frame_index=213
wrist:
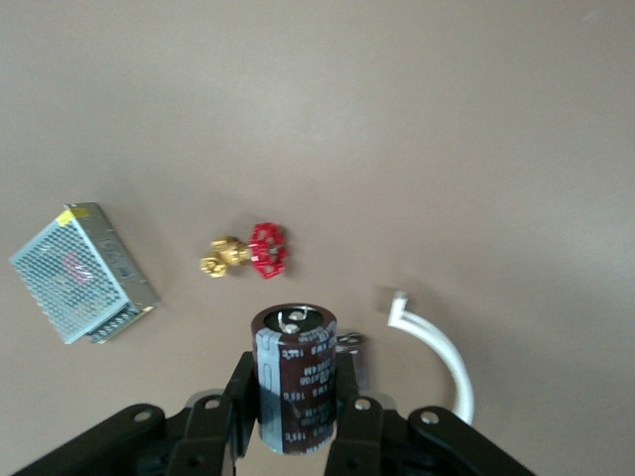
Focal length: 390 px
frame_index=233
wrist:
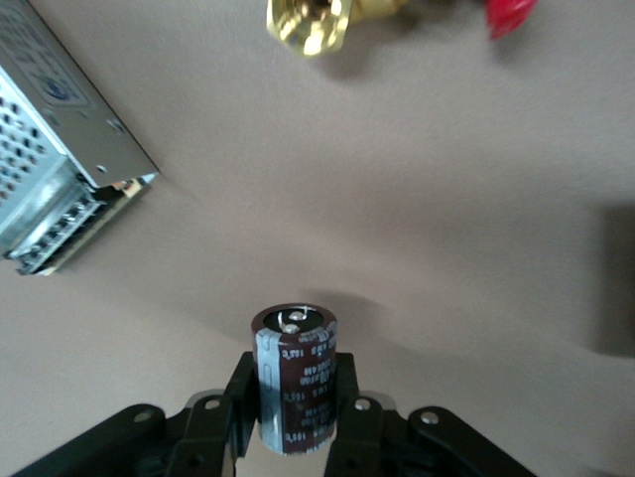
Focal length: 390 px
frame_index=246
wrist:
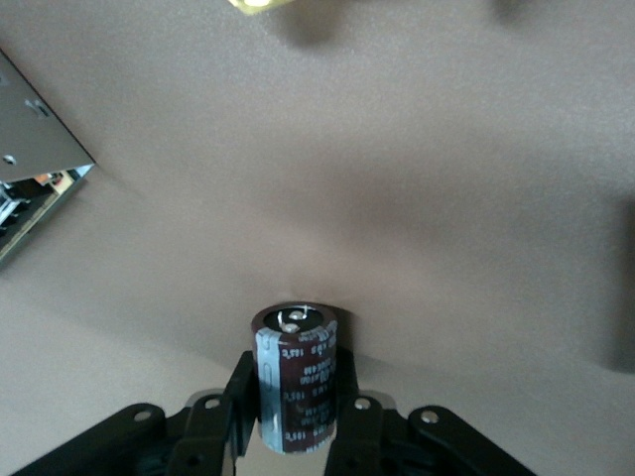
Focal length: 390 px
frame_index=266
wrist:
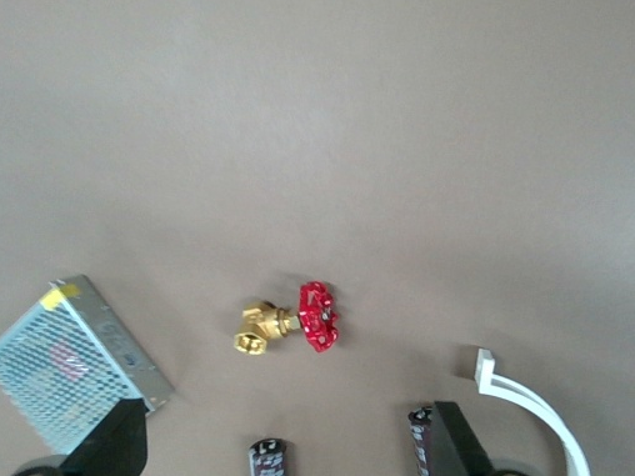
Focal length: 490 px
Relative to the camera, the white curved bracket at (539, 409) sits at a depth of 13.2in.
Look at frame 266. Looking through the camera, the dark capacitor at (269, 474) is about 14.8in away.
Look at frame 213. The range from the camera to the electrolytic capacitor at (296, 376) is 5.0in.
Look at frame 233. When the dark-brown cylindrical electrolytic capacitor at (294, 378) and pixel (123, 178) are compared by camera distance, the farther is pixel (123, 178).
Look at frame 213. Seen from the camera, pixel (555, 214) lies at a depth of 12.6in.
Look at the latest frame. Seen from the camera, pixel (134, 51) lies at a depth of 15.2in.
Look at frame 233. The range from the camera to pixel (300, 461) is 8.5in.
